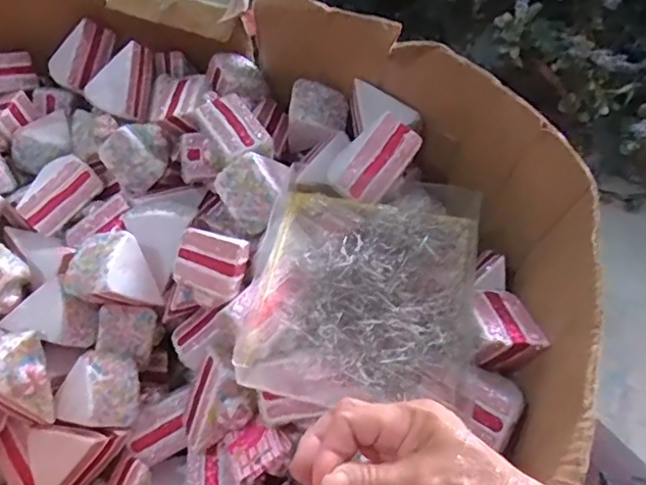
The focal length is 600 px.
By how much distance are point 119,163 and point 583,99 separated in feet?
3.34

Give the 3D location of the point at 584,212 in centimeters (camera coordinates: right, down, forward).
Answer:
(20.5, -2.3, 49.2)

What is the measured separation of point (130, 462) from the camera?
20.64 inches

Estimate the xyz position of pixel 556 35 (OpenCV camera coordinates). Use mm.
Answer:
(473, -423, 1266)

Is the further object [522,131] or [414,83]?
[414,83]

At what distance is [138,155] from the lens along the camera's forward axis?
63.4 cm

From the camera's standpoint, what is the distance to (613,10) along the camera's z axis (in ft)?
4.47

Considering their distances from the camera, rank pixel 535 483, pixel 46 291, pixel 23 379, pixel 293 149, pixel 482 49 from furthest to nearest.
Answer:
pixel 482 49
pixel 293 149
pixel 46 291
pixel 23 379
pixel 535 483

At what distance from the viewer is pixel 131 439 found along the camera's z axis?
0.54 metres

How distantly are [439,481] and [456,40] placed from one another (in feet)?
4.66

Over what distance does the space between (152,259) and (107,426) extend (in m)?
0.16

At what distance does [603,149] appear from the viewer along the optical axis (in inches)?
51.39

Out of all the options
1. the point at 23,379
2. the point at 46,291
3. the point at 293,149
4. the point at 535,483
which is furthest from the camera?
the point at 293,149

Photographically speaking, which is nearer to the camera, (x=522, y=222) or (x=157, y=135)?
(x=522, y=222)

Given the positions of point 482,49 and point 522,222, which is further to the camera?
point 482,49

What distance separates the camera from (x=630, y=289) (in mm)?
1178

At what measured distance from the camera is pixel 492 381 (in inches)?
19.14

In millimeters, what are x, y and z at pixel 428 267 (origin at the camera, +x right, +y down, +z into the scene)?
(86, 20, 508)

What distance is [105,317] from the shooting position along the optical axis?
0.55m

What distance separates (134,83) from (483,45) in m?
0.84

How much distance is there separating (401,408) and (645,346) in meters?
0.98

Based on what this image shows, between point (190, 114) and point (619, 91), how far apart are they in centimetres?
101.5

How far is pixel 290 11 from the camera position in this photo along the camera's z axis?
0.62 m
